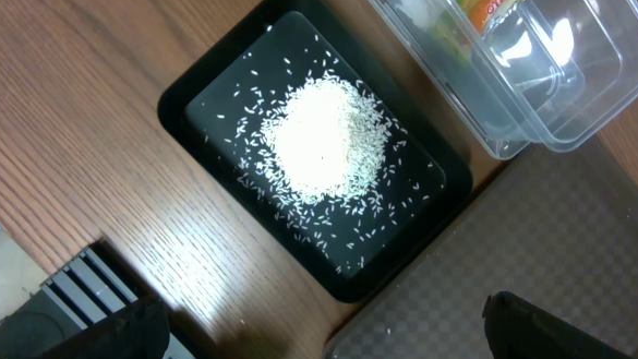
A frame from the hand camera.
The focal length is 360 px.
> For this image, determine the depth of the point at <362, 210>. A rough figure will do. Reply in plain English.
The point at <362, 210> appears at a camera distance of 15 inches.
> If I'm looking through this camera, how far away is the point at <219, 186>? A rough figure will do. Reply in plain English.
In camera coordinates, the point at <219, 186> has a depth of 14 inches.
> Distance between the point at <279, 54> and the point at <362, 210> please
A rough figure will do. Reply in plain English.
The point at <279, 54> and the point at <362, 210> are 7 inches apart.
> Camera-to-point at <385, 235> range? A rough figure will do. Reply in plain English.
From the viewpoint of this photo, the point at <385, 235> is 15 inches away.
> Depth estimate for the point at <279, 54>, please. A rough figure will do. Reply in plain English.
The distance from the camera to the point at <279, 54> is 14 inches.
> Let me know the depth of the point at <468, 182>. A rough figure will do. Reply in plain English.
The range from the camera to the point at <468, 182> is 15 inches.
